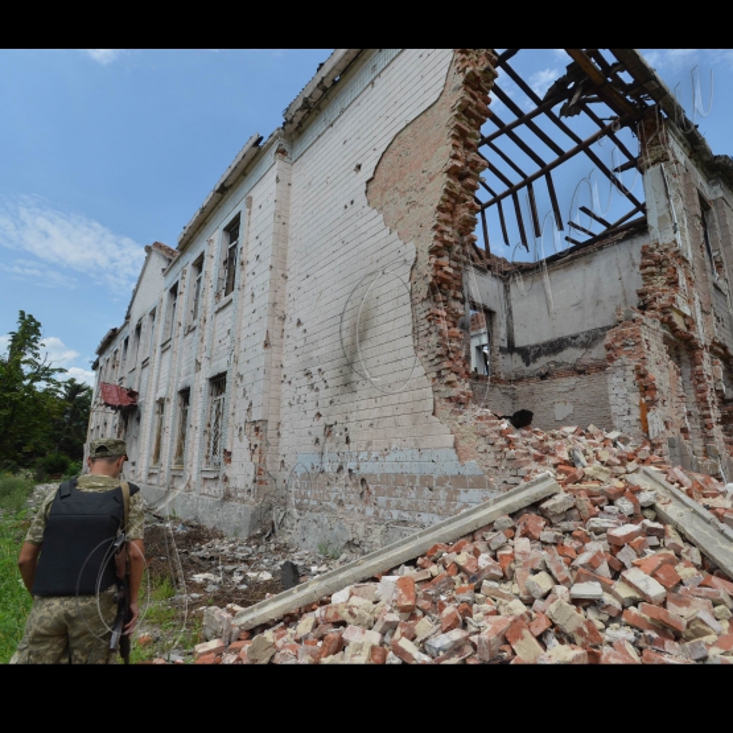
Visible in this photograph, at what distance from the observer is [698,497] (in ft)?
12.8

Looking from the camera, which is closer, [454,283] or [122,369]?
[454,283]

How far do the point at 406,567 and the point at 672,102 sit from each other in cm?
897

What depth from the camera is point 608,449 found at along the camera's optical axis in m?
4.78

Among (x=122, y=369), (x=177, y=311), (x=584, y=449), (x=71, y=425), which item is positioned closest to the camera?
(x=584, y=449)

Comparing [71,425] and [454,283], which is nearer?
[454,283]

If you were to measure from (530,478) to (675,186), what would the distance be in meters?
7.19

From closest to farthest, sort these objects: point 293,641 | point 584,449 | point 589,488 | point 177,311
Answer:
point 293,641
point 589,488
point 584,449
point 177,311

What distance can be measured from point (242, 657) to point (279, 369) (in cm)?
545

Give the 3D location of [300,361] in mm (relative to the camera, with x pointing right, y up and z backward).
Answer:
(-1034, 88, -7809)

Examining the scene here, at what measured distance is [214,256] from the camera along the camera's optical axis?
1160 centimetres

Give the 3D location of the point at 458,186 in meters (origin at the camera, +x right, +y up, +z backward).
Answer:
(1.06, 2.05, -5.47)

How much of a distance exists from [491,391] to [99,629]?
29.8ft

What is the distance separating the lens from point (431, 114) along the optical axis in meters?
5.79

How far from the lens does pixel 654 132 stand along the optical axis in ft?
27.5

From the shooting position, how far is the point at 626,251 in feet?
32.1

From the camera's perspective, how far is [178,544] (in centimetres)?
793

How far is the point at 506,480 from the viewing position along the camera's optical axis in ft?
14.5

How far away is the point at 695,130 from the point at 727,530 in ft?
28.8

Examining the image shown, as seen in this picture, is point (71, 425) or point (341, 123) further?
point (71, 425)

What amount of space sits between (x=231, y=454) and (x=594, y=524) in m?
6.86

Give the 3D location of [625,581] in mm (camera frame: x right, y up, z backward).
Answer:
(1532, -1273, -2830)

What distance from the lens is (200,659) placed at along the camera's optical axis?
3319mm
